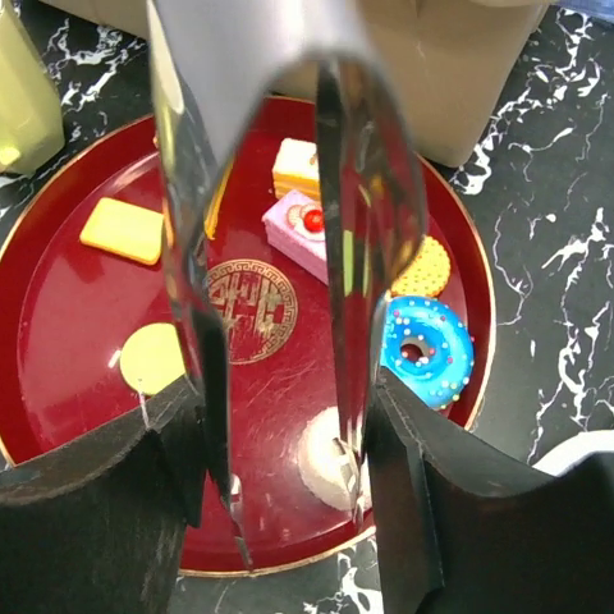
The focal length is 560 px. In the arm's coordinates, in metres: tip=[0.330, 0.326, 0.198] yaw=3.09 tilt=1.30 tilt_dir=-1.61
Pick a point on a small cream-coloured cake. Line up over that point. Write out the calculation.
Small cream-coloured cake: pixel (297, 154)
Going straight down, the gripper lands at: (313, 467)
Gap right in the picture ≈ -0.008 m
Gap up in the picture ≈ 0.190 m
Picture right, in the arm's axes = (cos(yaw), sin(yaw)) = (cos(3.09), sin(3.09)) = (-0.999, 0.052)
Picture up, in the arm's axes = (-sin(yaw), cos(yaw)) = (-0.052, -0.999)
Move = gap right × picture right + gap up × picture up = -0.008 × (-0.999, 0.052) + 0.190 × (-0.052, -0.999) = (-0.002, -0.190) m
Target = tip + move = (0.330, 0.326) + (-0.002, -0.190) = (0.328, 0.136) m
Length of the move = √((-0.002)² + (-0.190)²) = 0.190 m
Lined up already (within 0.02 m)? 0.190 ≥ 0.02, so no
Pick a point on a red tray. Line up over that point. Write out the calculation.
Red tray: pixel (72, 297)
Going straight down, the gripper lands at: (313, 467)
Gap right in the picture ≈ -0.154 m
Gap up in the picture ≈ 0.111 m
Picture right, in the arm's axes = (cos(yaw), sin(yaw)) = (cos(3.09), sin(3.09)) = (-0.999, 0.052)
Picture up, in the arm's axes = (-sin(yaw), cos(yaw)) = (-0.052, -0.999)
Move = gap right × picture right + gap up × picture up = -0.154 × (-0.999, 0.052) + 0.111 × (-0.052, -0.999) = (0.148, -0.119) m
Target = tip + move = (0.330, 0.326) + (0.148, -0.119) = (0.478, 0.207) m
Length of the move = √(0.148² + (-0.119)²) = 0.190 m
Lined up already (within 0.02 m)? 0.190 ≥ 0.02, so no
